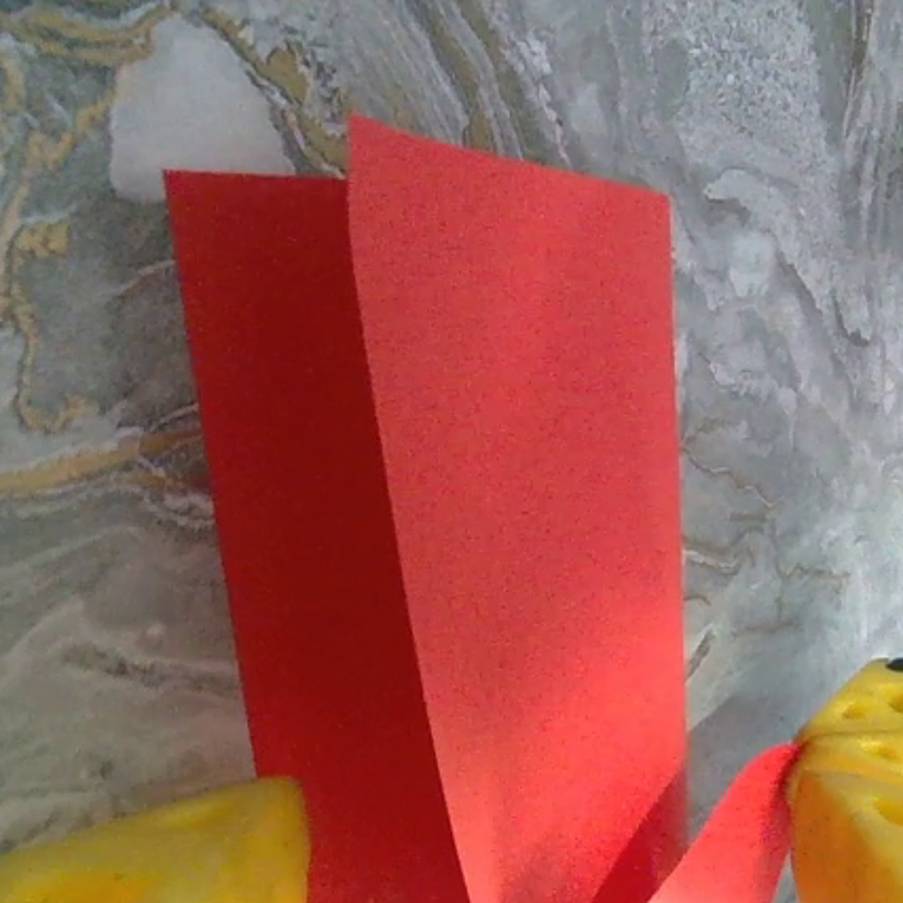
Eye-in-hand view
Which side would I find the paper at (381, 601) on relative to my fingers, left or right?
left
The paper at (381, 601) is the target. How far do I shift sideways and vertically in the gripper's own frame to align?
It's 1.8 centimetres left and 2.4 centimetres up in the gripper's frame.
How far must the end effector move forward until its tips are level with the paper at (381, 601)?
0.8 centimetres ahead.
